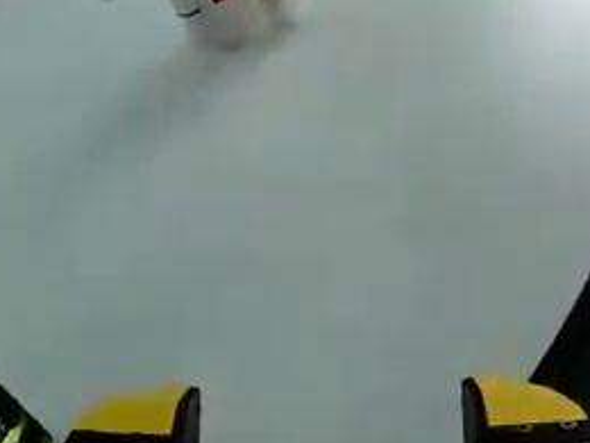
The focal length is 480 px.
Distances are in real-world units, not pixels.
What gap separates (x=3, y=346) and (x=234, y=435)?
15.3 centimetres

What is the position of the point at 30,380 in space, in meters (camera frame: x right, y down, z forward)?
(-0.140, 0.088, 0.219)

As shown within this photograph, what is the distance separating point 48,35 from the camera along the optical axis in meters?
0.503

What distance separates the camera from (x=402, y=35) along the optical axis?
0.324 m

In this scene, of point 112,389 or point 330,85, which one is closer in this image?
point 112,389

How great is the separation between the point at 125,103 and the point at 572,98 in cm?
31.9

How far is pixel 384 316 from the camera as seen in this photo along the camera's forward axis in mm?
201

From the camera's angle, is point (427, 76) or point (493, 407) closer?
point (493, 407)

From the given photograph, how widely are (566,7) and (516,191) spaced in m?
0.201

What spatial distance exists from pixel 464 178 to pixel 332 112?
3.74 inches

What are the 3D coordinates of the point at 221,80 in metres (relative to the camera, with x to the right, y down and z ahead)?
(-0.055, -0.102, 0.339)

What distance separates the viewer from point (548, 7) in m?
0.309

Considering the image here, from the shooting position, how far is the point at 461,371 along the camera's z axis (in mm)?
177

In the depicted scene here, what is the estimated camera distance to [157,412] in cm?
9.8

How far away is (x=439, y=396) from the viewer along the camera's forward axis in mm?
174

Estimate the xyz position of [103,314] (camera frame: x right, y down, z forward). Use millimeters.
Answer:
(-100, 51, 236)

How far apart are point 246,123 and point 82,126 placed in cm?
14.6

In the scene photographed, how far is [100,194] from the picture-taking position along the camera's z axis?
29.4 centimetres

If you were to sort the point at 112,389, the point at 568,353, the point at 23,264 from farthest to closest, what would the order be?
the point at 23,264, the point at 112,389, the point at 568,353

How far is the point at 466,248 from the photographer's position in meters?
0.210

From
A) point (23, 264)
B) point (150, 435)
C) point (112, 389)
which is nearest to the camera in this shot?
point (150, 435)
